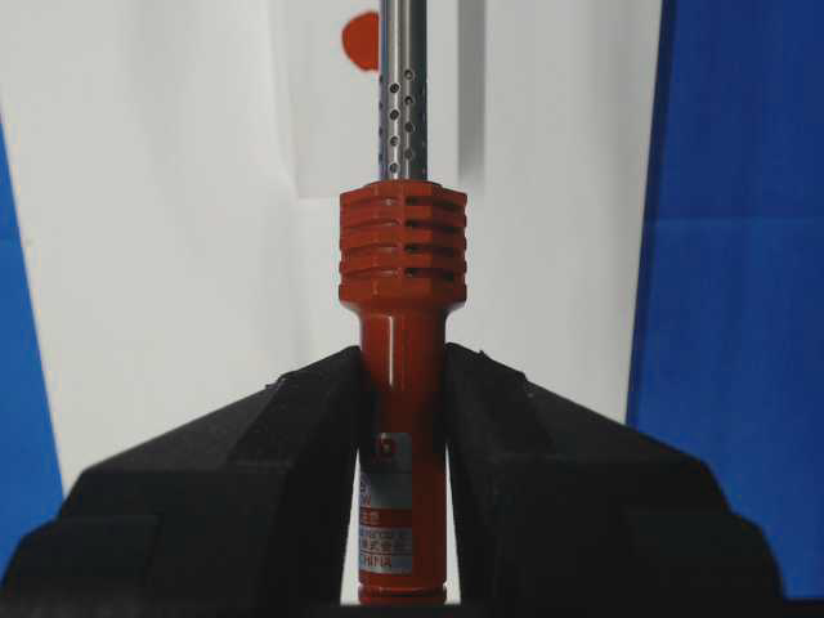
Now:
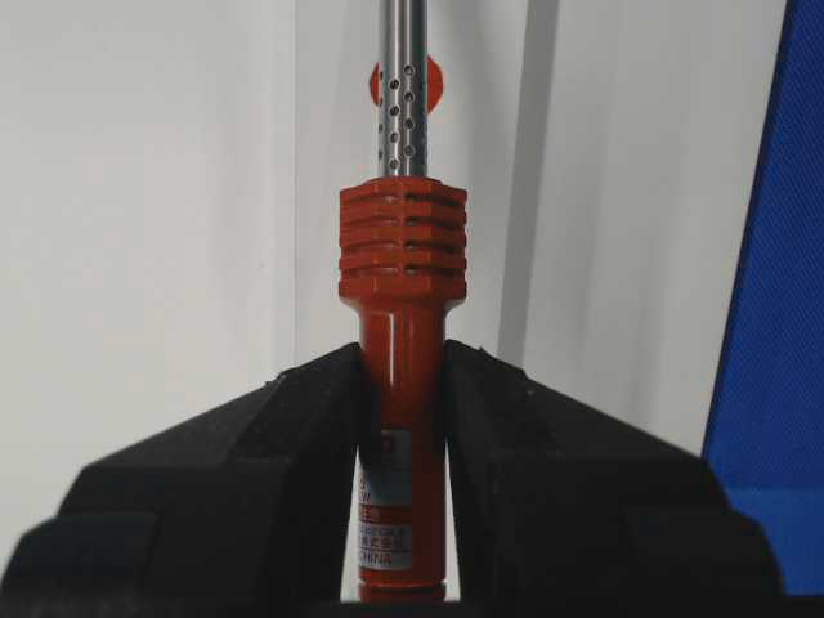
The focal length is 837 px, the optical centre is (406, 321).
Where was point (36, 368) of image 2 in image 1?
[63, 108]
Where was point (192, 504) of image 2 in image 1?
on the gripper
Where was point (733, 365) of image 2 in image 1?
[667, 89]
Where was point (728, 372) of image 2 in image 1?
[663, 96]
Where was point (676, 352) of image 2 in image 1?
[615, 77]
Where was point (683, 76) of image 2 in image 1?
out of view
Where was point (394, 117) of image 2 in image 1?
moved
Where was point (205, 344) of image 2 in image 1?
[203, 81]
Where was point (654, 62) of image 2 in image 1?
out of view
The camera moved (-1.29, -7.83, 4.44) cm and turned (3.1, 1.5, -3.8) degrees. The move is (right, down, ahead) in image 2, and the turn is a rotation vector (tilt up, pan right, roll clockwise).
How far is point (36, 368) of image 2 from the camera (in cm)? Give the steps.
Same point in image 1: (63, 108)
Lens distortion: small
With the camera's turn undone = (63, 108) rotated by (-3.1, -1.5, 3.8) degrees = (55, 131)
Parallax in y = 131 - 368 = -237 px
Pixels from centre = 131 - 321 = -190 px
Depth = (focal length * move down - pixels from centre * move ahead) / parallax = (837 * (-7.83) - (-190) * 4.44) / (-237) = (-6553.71 - (-843.6)) / (-237) = -5710.11 / (-237) = 24.1 cm
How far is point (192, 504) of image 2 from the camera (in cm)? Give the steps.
Same point in image 1: it moves with the camera, so can't triangulate
Estimated depth ≈ 7.3 cm
